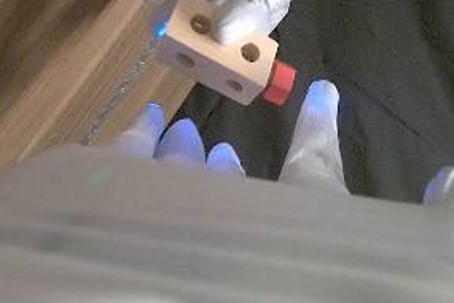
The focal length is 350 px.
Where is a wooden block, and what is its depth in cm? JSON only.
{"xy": [231, 67], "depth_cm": 19.4}
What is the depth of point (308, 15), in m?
0.730
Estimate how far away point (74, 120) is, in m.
0.340
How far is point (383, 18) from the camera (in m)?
0.761
